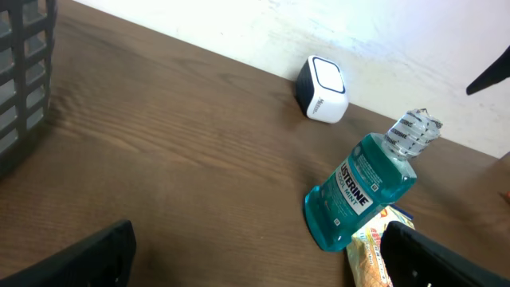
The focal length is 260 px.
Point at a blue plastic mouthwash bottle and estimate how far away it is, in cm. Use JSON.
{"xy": [372, 178], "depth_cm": 24.2}
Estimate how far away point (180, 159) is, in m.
0.314
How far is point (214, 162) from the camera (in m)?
0.333
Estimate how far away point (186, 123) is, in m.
0.367
